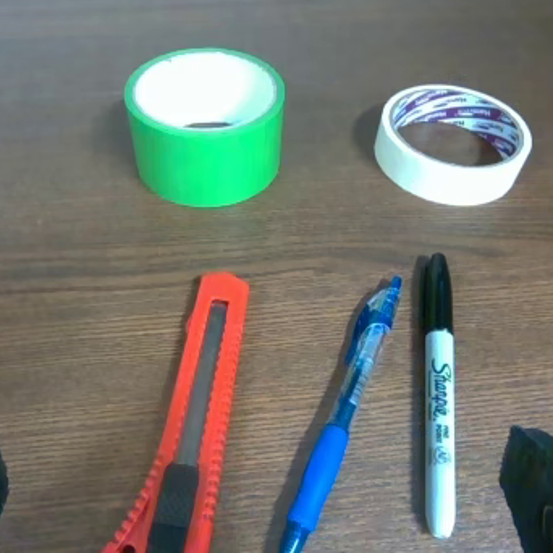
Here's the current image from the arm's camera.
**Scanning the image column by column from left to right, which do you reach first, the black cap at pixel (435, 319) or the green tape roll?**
the green tape roll

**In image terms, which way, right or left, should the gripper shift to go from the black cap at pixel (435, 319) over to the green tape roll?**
left

